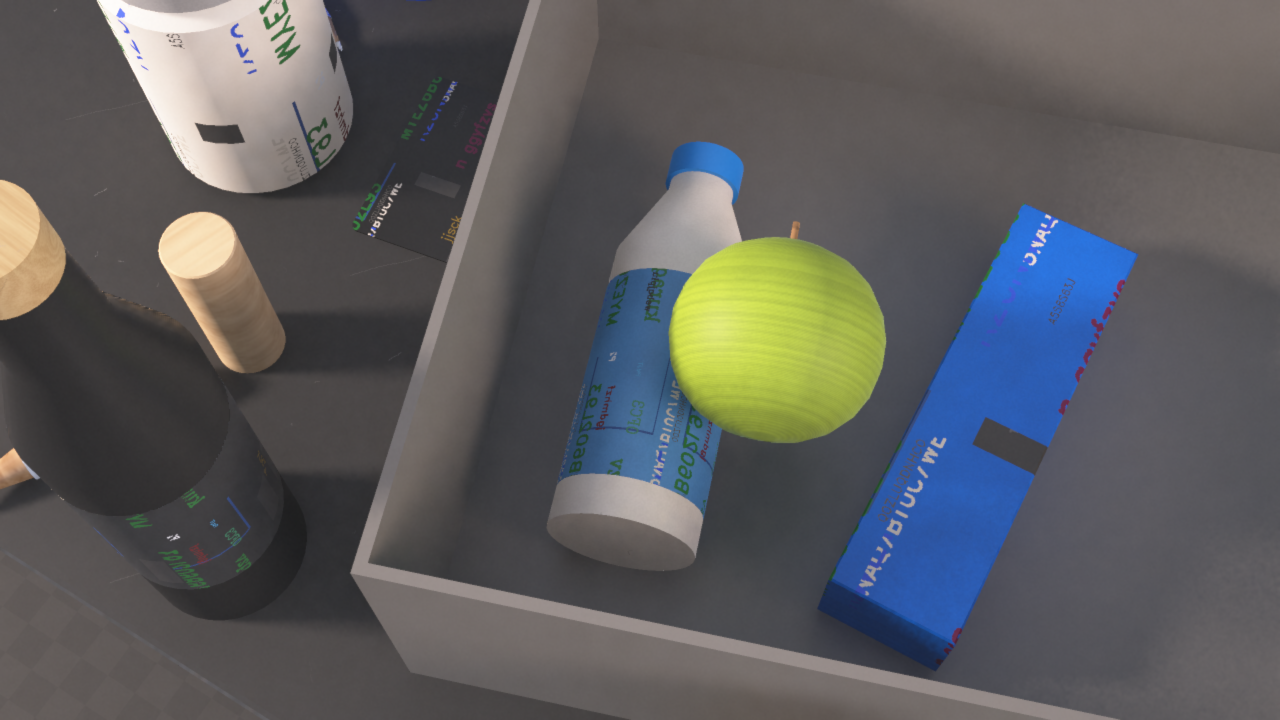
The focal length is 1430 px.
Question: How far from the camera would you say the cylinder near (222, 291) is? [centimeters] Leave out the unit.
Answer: 52

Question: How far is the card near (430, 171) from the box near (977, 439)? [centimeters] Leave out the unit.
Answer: 26

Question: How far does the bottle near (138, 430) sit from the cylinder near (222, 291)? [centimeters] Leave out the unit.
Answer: 13

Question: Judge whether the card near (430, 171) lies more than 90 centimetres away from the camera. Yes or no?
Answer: No

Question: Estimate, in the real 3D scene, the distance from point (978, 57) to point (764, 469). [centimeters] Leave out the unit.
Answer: 20

